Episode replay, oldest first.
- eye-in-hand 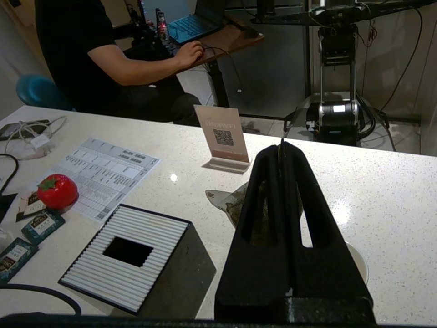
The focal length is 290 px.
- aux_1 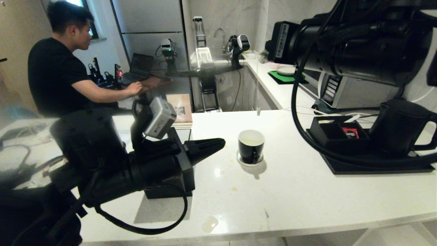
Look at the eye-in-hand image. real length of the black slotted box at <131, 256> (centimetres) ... 20
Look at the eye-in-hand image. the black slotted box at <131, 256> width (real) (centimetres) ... 13
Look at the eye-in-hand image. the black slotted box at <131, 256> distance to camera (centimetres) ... 39
